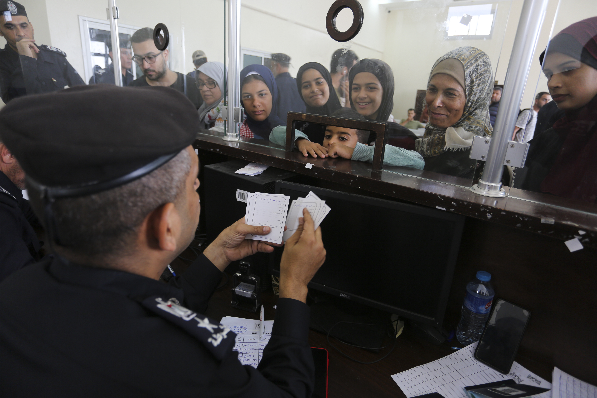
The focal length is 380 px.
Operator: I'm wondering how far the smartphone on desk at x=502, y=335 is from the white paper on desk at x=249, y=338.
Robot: 589 millimetres
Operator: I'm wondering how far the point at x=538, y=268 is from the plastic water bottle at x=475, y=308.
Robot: 166 millimetres
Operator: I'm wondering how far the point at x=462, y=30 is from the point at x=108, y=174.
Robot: 933 millimetres
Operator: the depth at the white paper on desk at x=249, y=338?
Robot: 912 millimetres
